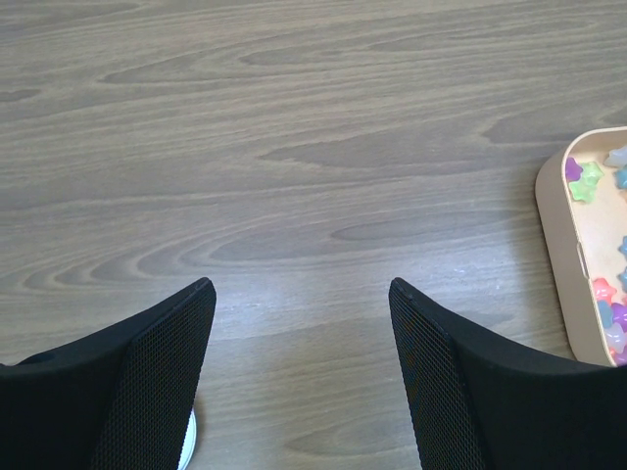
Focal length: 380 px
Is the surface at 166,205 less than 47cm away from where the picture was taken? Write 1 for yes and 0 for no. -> 1
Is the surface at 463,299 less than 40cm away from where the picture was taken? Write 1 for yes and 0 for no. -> 1
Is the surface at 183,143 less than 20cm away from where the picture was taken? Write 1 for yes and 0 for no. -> 0
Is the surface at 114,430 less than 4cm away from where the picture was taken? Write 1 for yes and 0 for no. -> 0
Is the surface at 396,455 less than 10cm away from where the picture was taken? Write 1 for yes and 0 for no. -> 0
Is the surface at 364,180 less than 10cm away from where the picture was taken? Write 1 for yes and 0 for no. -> 0
